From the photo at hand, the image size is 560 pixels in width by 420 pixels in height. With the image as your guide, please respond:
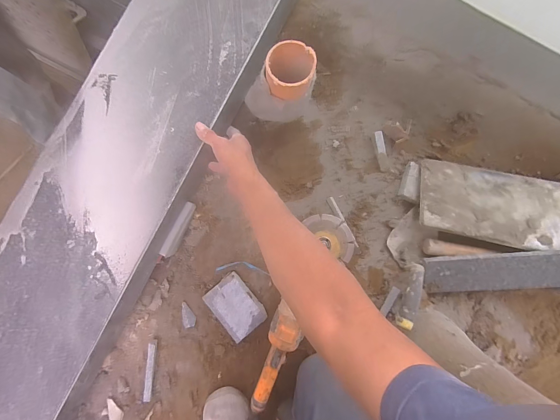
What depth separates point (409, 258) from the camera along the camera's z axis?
58.9cm

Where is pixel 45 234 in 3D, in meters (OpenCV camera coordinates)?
(-0.397, 0.042, 0.467)

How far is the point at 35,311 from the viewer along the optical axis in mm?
460

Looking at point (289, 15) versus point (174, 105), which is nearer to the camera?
point (174, 105)

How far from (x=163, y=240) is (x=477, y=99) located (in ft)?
2.37

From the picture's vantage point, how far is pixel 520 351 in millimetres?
560

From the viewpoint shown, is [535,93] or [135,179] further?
[535,93]

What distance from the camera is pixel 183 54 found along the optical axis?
49.5cm

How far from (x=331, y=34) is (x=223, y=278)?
57.6 cm

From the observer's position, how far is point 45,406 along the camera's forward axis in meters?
0.46

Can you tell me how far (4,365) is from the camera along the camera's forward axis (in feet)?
1.50

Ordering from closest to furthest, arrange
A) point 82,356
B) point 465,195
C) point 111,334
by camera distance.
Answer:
point 82,356
point 111,334
point 465,195

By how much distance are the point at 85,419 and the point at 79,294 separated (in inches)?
12.34

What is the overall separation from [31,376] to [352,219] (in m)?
0.64

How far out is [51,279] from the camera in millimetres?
464

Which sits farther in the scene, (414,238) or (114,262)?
(414,238)

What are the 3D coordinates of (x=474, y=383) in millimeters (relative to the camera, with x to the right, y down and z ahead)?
(258, 230, 366)

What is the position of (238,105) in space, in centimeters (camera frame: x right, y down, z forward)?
(-8.3, -21.0, 55.3)

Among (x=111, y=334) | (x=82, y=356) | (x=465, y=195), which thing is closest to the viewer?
(x=82, y=356)

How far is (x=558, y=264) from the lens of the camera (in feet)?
1.77

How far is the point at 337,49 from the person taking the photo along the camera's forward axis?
602 millimetres

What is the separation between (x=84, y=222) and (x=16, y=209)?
0.12 m

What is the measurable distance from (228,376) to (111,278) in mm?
317
